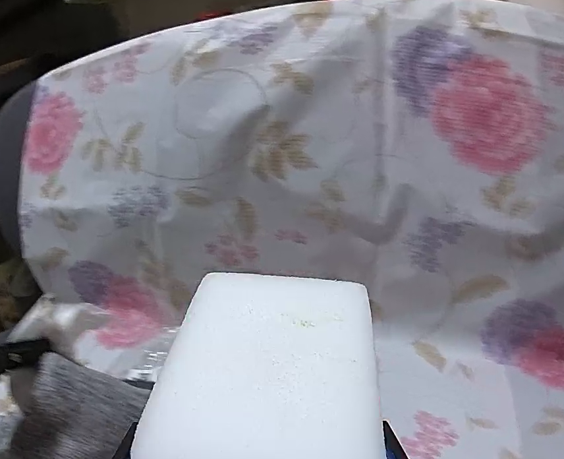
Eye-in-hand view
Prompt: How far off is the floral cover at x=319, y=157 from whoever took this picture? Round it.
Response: Roughly 37 cm.

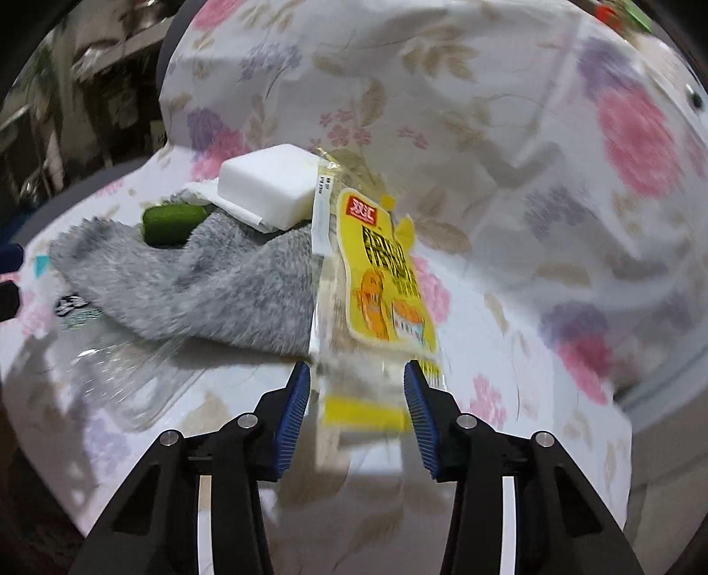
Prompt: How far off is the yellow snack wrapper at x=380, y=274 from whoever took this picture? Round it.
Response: Roughly 17 cm.

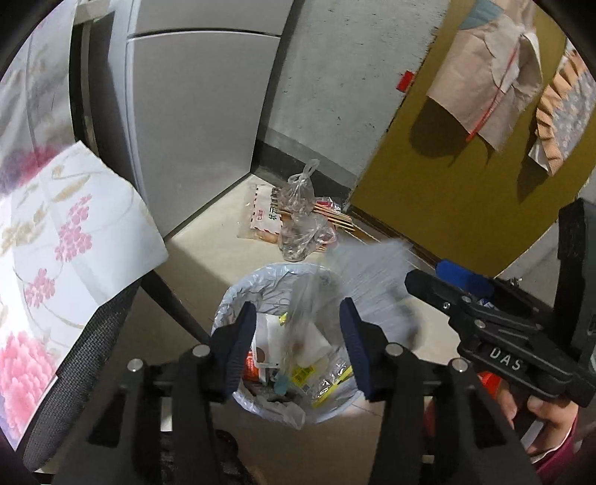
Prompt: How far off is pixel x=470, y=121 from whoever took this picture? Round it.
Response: Roughly 39 cm.

